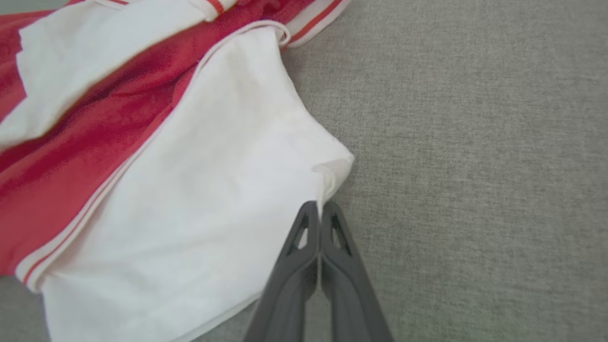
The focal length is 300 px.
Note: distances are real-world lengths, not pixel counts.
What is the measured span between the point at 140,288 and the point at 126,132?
7.1 cm

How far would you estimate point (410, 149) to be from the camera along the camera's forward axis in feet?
0.42

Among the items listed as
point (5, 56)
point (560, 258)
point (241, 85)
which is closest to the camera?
point (560, 258)

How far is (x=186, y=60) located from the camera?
0.14 meters

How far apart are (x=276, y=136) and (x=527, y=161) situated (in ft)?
0.34

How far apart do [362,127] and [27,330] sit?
0.17m

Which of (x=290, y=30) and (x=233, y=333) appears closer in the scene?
(x=233, y=333)

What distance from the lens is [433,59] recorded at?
0.14 m

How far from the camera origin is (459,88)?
0.441ft

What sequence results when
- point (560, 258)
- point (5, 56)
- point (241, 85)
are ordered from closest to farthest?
point (560, 258) → point (241, 85) → point (5, 56)

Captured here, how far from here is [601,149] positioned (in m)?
0.11

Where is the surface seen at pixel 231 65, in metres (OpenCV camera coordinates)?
(-0.030, -0.044, 0.128)

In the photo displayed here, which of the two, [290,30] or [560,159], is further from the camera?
[290,30]

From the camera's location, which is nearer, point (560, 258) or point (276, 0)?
point (560, 258)

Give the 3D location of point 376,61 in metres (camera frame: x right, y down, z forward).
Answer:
(0.038, -0.057, 0.153)

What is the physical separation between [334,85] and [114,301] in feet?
0.44

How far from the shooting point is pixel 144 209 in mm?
124

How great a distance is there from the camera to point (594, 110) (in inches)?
4.52

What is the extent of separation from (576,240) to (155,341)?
15.5 cm

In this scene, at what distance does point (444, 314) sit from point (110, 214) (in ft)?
0.44

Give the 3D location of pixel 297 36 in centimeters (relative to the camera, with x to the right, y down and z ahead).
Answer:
(-0.4, -7.4, 16.4)

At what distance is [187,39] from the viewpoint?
134mm

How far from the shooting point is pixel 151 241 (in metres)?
0.12
